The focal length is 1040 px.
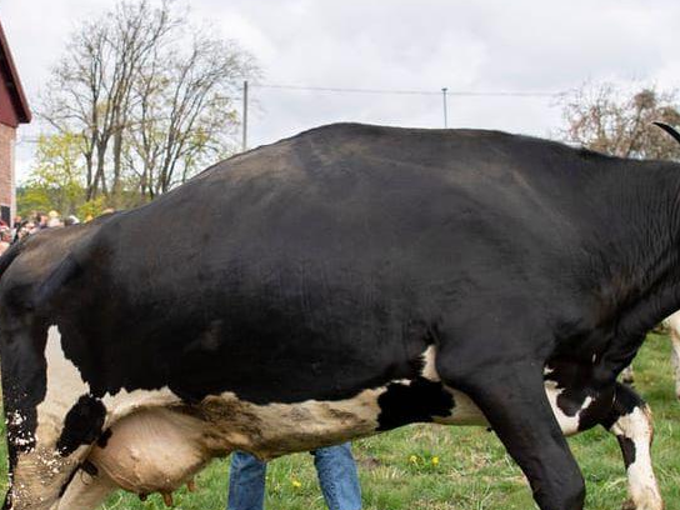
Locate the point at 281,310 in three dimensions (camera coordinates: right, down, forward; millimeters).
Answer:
(-206, 195, 3600)

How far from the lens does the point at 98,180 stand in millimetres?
53041

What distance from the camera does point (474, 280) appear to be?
3.60 meters

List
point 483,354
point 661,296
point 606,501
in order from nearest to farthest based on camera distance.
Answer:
point 483,354 → point 661,296 → point 606,501

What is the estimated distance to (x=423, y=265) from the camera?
360 centimetres

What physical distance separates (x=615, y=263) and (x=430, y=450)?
414 centimetres

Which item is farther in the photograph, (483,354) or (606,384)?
(606,384)

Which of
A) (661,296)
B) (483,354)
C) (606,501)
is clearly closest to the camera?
(483,354)

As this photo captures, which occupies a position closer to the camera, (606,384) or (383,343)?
(383,343)

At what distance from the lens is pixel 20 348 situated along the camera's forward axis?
4.16 metres

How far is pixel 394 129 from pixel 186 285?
102cm

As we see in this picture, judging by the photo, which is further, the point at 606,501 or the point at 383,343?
the point at 606,501

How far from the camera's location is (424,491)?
6727mm

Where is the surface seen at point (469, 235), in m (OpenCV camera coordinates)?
(0.44, -0.06, 3.68)

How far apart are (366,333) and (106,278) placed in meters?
1.03

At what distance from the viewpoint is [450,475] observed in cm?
713

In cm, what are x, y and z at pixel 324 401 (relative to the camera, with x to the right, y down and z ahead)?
(-6, 52, 370)

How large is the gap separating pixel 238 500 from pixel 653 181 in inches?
111

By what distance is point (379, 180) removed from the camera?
3777mm

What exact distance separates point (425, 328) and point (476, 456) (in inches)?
172

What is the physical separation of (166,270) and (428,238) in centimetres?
94

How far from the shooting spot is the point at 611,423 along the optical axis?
4.57 metres

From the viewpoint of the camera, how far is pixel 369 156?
388 centimetres
